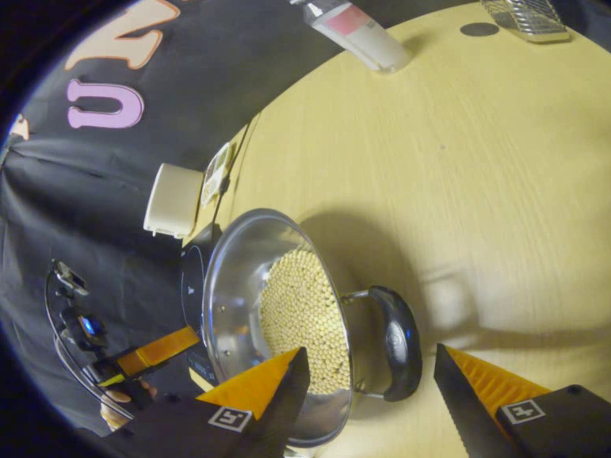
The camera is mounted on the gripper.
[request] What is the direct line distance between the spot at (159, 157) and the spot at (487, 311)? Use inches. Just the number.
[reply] 36.0
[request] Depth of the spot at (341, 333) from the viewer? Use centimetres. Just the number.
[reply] 24.0
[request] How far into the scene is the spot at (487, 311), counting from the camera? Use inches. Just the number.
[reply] 5.7
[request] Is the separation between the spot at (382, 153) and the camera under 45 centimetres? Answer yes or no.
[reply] Yes.
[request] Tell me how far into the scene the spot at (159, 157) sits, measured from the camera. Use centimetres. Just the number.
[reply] 71.5
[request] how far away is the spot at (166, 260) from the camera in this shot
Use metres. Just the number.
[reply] 1.073
